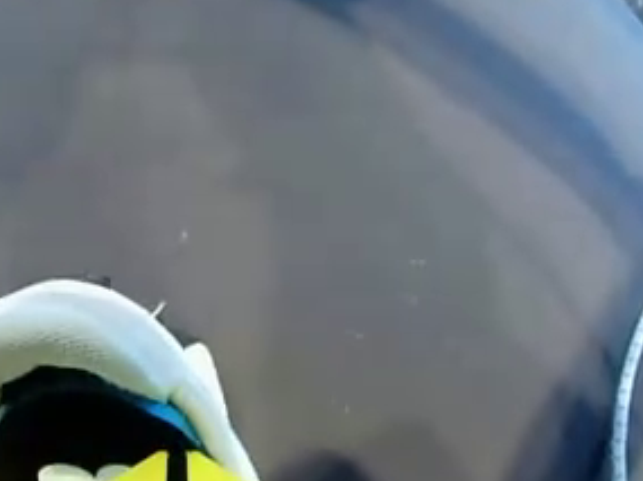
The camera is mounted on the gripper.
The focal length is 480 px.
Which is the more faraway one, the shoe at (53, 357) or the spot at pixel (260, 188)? The spot at pixel (260, 188) is further away.
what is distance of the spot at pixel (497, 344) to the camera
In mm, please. It's roughly 242 mm from the lens.
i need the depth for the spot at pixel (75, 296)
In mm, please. Close to 74 mm.
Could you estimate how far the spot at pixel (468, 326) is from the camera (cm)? About 24.0 cm from the camera.
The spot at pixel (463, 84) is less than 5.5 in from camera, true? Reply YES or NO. NO
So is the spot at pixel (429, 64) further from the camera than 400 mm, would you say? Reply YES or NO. NO
